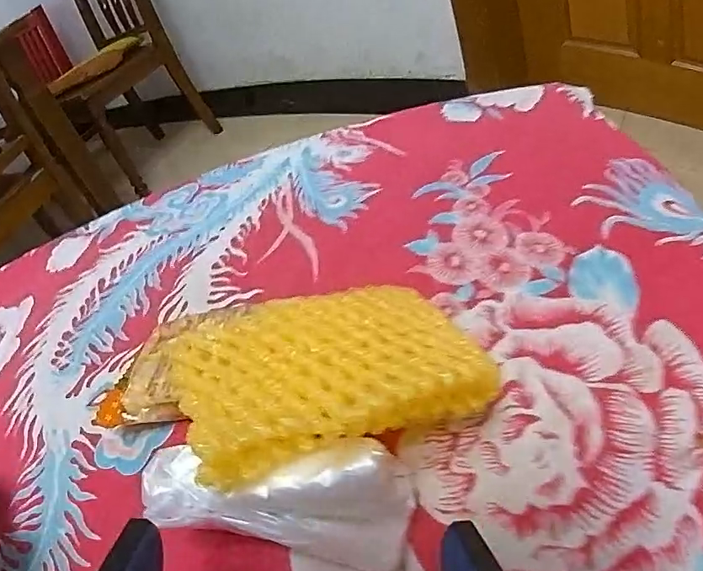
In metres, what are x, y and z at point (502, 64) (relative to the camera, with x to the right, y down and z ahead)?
(0.408, -0.612, 1.275)

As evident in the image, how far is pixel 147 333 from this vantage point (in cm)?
22.4

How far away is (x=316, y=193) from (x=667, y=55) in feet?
4.41

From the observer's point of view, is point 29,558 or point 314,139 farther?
point 314,139

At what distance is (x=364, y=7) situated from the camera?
1301 mm

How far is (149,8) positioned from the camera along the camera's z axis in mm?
1444

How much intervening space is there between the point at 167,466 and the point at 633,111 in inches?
60.85

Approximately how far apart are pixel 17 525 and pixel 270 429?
139 millimetres

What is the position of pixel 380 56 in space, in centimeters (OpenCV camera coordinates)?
(9.5, -67.2, 140.2)

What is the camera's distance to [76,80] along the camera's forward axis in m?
1.41

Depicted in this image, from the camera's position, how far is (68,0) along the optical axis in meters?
1.59

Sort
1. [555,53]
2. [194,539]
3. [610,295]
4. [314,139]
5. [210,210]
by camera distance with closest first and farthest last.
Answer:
1. [194,539]
2. [610,295]
3. [210,210]
4. [314,139]
5. [555,53]

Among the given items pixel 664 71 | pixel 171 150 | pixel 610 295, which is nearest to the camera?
pixel 610 295

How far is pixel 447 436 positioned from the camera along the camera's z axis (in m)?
0.15

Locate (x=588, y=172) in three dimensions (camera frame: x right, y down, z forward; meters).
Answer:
(0.116, -0.060, 0.234)

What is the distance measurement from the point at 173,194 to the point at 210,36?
1560 millimetres

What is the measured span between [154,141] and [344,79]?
0.86 metres

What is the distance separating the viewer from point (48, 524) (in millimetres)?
161

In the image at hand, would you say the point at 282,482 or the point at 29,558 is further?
the point at 29,558

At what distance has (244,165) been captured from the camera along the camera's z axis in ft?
1.04

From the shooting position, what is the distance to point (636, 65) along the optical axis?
1.17 metres

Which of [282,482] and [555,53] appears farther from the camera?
[555,53]

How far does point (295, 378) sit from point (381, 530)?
45mm
